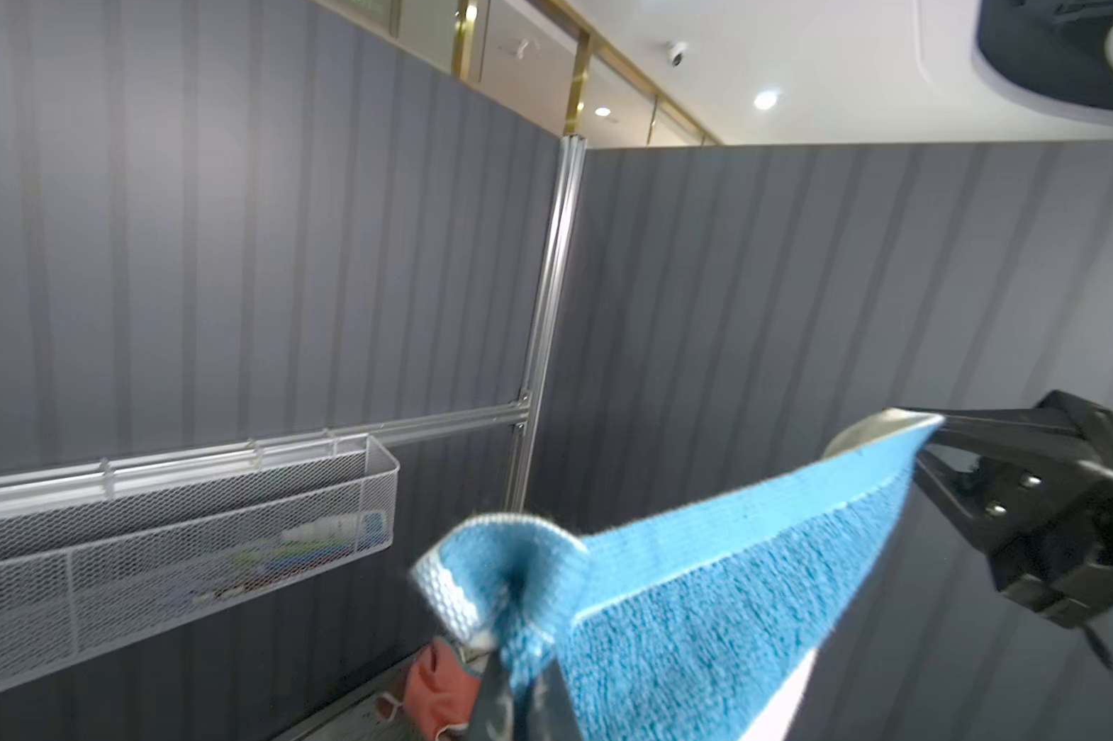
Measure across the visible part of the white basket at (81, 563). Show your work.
True span ≈ 15.7 cm
Edge pixels: (150, 466), (186, 621)
Apparent span = sqrt((186 - 150)^2 + (621 - 466)^2) = 159 px
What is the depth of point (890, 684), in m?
0.631
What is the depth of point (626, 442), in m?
0.863
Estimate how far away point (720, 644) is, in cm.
12.3
